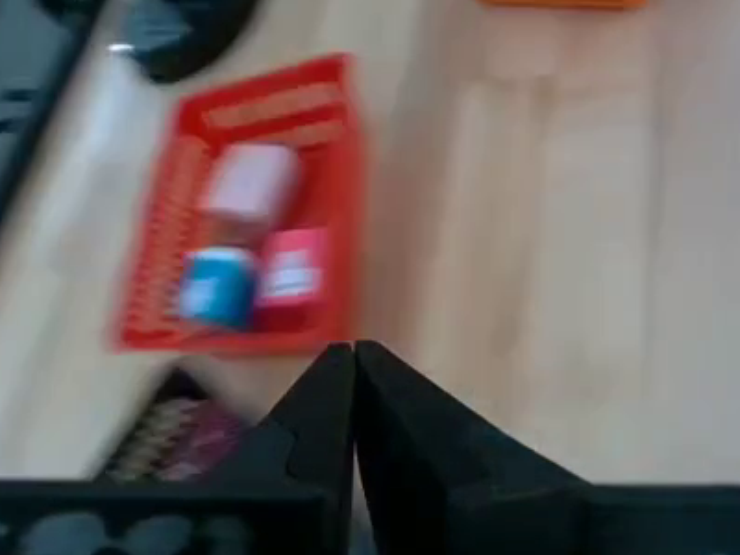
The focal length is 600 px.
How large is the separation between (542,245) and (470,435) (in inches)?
8.67

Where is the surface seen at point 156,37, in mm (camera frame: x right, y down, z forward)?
(-158, -178, 424)

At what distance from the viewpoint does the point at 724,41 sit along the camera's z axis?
290mm

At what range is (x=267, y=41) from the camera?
420 millimetres

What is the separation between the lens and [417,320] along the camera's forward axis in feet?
0.935

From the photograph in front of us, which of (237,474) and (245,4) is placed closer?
(237,474)

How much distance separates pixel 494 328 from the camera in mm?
270

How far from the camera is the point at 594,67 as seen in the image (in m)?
0.310

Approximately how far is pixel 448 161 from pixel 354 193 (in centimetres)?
5.2

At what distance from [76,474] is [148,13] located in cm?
33.6

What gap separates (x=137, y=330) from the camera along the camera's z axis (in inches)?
11.15

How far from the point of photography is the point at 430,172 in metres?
0.318

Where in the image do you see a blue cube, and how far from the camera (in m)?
(219,283), 0.294 m

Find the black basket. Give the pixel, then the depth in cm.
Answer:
[169,435], 26.3 cm

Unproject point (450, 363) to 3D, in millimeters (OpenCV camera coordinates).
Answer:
(34, 38, 271)

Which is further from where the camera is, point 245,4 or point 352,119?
point 245,4

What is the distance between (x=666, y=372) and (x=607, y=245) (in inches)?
2.31

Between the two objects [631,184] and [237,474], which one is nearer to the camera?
[237,474]

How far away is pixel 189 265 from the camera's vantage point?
312 millimetres

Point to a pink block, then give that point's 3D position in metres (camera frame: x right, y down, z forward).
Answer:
(248, 184), at (-0.067, -0.051, 0.321)
